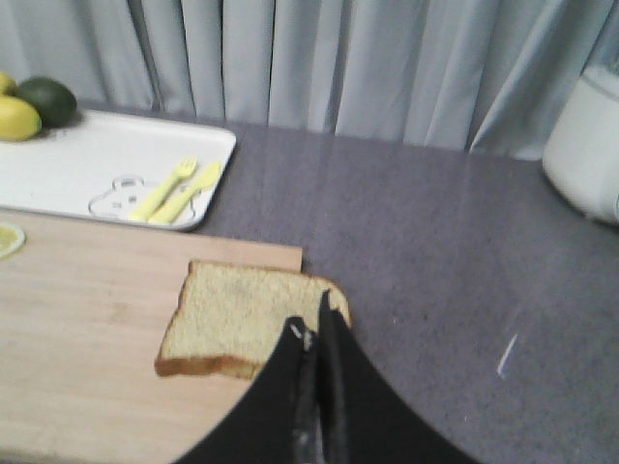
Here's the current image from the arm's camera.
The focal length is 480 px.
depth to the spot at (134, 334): 37 cm.
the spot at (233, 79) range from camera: 74 cm.
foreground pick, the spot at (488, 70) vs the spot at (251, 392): The spot at (251, 392).
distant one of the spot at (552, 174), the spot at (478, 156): The spot at (478, 156).
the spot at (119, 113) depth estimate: 74 cm.
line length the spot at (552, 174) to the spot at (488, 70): 18 cm.
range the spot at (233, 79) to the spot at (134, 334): 47 cm.
